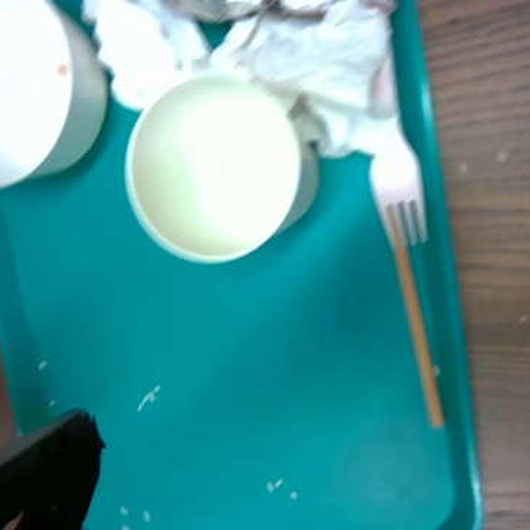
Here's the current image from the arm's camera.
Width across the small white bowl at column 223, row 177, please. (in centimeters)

Probably around 7.5 cm.

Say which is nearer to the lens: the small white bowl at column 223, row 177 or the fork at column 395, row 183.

Looks like the small white bowl.

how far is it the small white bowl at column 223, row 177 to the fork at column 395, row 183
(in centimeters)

Somewhere around 9.0 cm.

